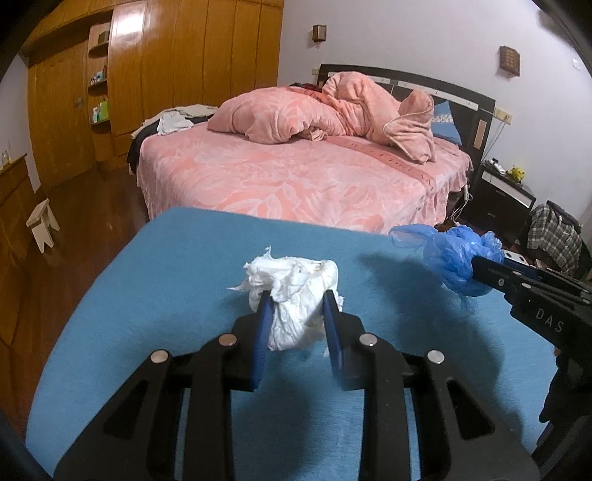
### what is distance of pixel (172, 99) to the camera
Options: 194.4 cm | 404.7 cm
194.4 cm

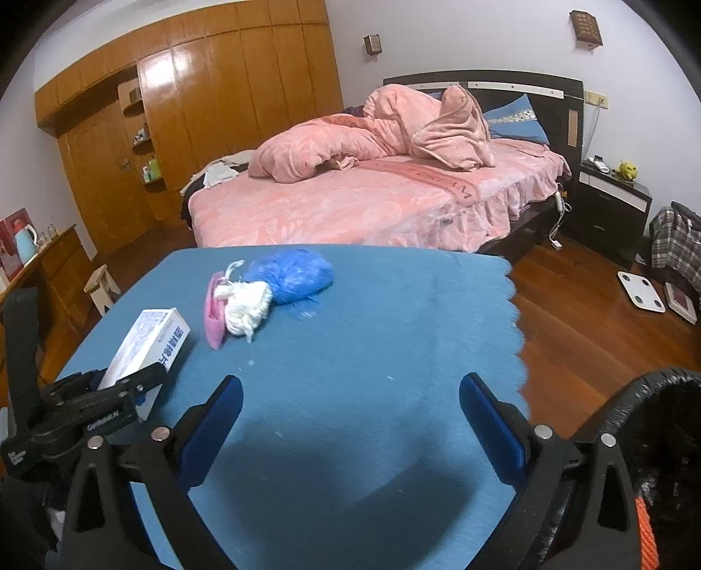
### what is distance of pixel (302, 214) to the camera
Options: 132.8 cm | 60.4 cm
60.4 cm

